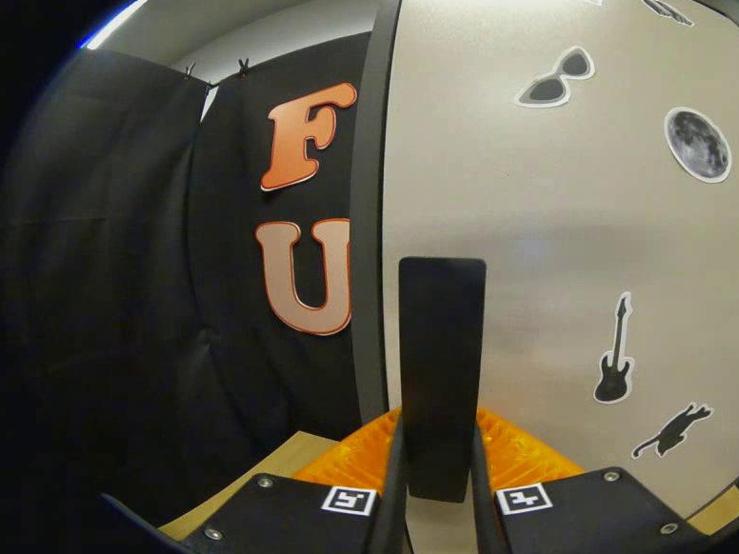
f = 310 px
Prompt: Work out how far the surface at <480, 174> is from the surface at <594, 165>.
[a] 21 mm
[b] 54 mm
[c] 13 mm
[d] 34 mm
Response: [b]

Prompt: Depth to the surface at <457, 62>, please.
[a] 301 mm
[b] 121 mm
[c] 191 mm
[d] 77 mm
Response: [b]

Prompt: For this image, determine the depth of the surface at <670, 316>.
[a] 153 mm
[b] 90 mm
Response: [b]

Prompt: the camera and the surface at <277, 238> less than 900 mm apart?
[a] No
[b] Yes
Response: [b]

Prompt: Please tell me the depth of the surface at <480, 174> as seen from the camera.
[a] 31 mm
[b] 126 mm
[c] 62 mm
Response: [b]

